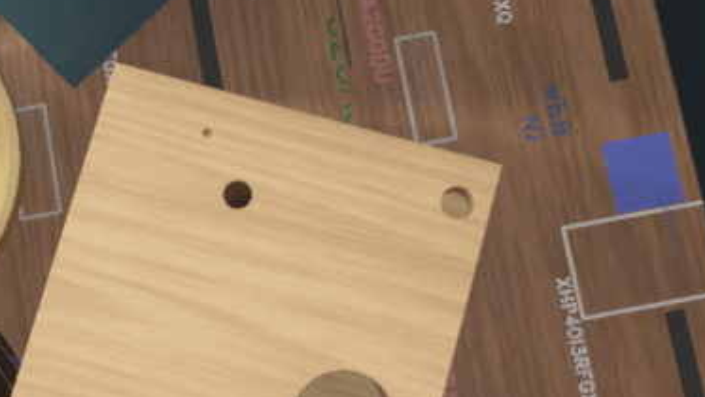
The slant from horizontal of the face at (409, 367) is 0°.
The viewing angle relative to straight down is 11°.
